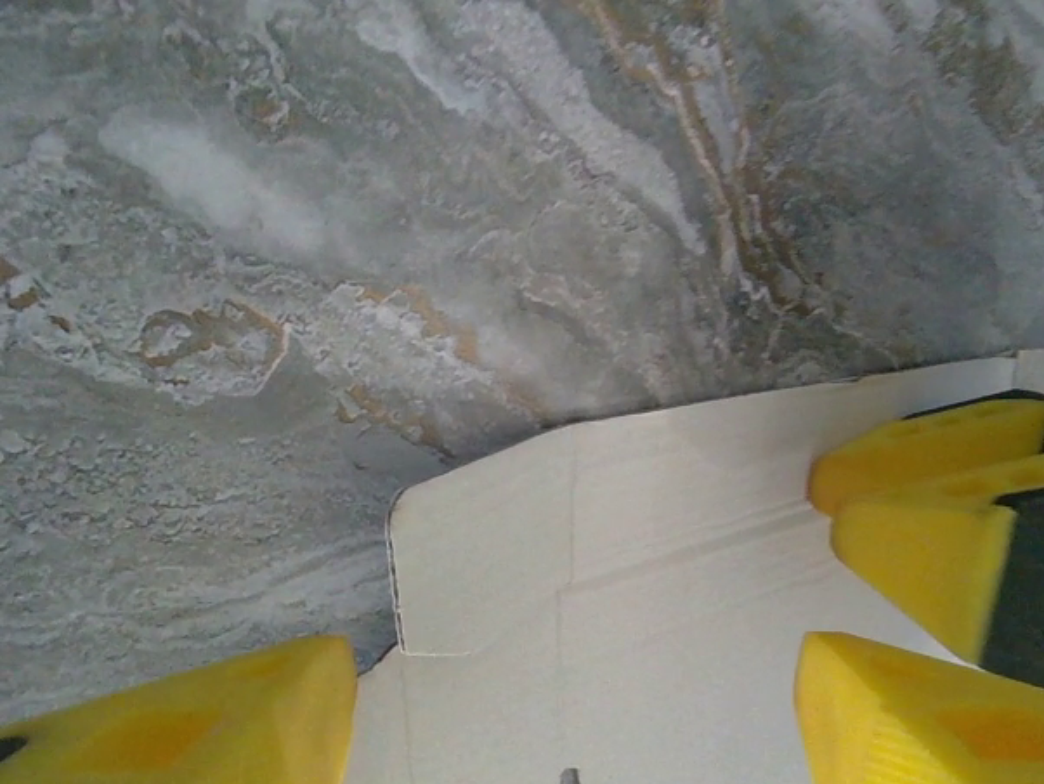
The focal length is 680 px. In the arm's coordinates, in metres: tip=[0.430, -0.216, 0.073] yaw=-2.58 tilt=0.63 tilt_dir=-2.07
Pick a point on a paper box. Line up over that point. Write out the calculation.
Paper box: pixel (611, 585)
Spot straight below the gripper: (432, 555)
Gap right in the image ≈ 0.046 m
Gap up in the image ≈ -0.016 m
Image right, in the arm's axes = (cos(yaw), sin(yaw)) = (cos(-2.58), sin(-2.58)) = (-0.846, -0.533)
Image up, in the arm's axes = (-sin(yaw), cos(yaw)) = (0.533, -0.846)
Move = gap right · image right + gap up · image up = 0.046 · (-0.846, -0.533) + (-0.016) · (0.533, -0.846) = (-0.047, -0.011) m
New position = tip + move = (0.430, -0.216) + (-0.047, -0.011) = (0.383, -0.227) m
Distance to move = √((-0.047)² + (-0.011)²) = 0.048 m
Lined up to begin with (within 0.02 m)? 0.048 ≥ 0.02, so no
